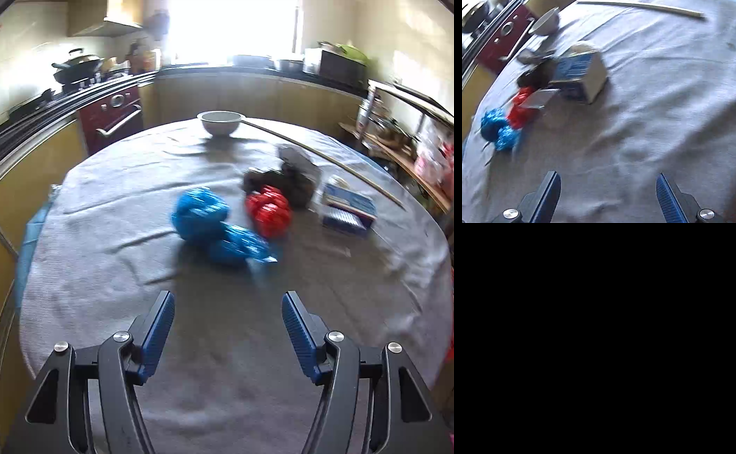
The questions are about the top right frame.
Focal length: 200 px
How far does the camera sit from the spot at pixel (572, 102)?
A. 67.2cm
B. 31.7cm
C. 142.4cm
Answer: B
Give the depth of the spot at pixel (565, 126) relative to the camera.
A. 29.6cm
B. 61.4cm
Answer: A
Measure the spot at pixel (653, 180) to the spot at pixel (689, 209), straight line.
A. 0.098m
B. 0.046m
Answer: A
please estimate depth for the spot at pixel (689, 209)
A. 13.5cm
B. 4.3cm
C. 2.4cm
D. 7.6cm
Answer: D
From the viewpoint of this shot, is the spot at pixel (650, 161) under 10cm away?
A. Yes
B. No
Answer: B
